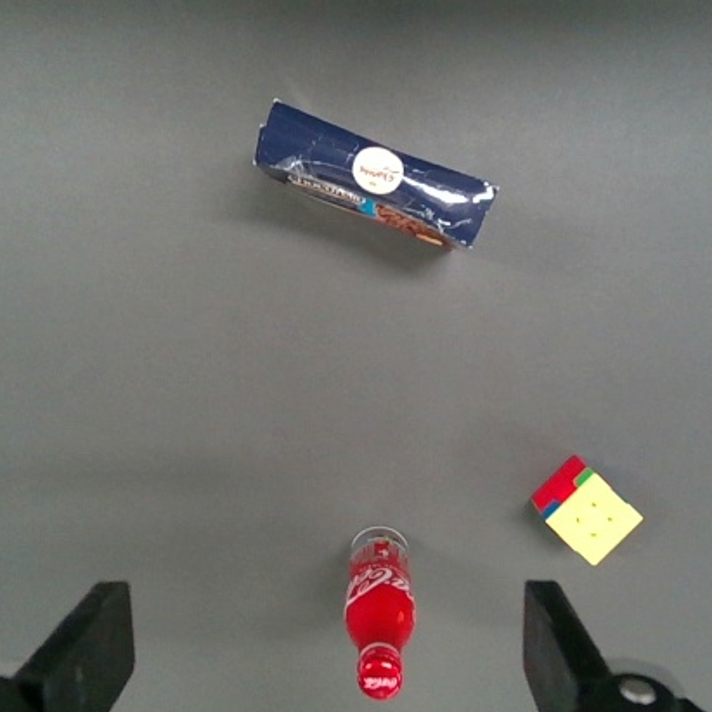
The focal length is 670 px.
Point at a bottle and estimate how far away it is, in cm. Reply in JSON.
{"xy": [380, 615], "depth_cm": 46.2}
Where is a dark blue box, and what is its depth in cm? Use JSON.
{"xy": [418, 198], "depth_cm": 42.6}
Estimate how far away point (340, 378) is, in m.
0.57
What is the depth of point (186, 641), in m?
0.61
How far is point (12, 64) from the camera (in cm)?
53.7
